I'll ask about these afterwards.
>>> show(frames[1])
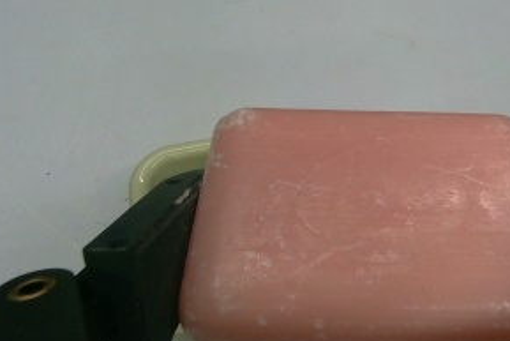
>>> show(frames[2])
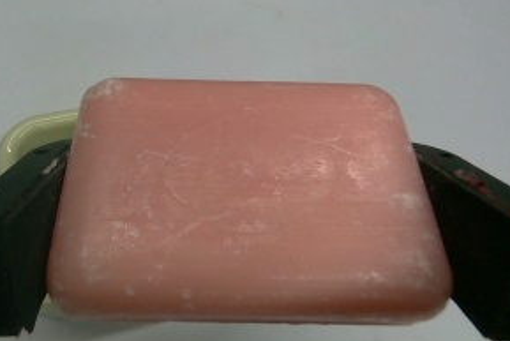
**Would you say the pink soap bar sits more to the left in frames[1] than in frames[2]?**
no

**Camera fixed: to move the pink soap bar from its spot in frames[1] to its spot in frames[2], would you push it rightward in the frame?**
no

